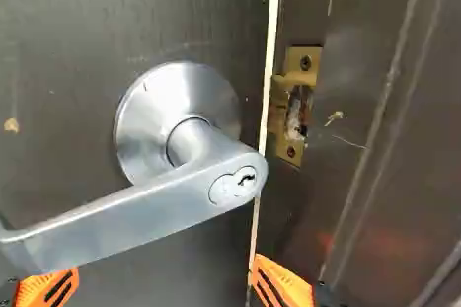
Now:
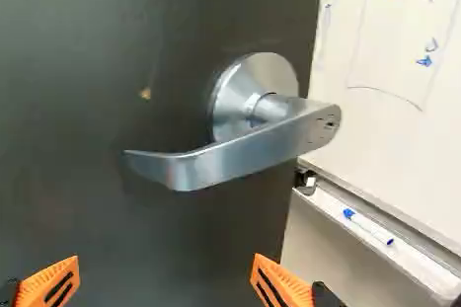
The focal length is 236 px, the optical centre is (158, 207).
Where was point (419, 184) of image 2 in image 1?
hidden
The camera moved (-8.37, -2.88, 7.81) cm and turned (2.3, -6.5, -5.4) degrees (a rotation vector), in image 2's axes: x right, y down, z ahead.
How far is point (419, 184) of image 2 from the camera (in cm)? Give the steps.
Match in image 1: hidden, so can't triangulate
Estimated depth ≈ 47.0 cm
